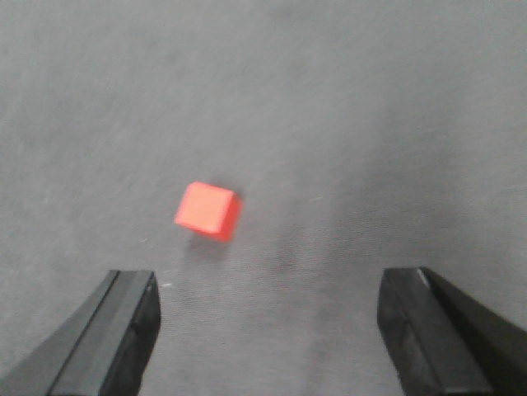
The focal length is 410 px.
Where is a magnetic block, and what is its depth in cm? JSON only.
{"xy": [209, 209], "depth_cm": 31.6}
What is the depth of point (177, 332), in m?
0.320
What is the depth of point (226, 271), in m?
0.331
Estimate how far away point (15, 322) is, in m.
0.349
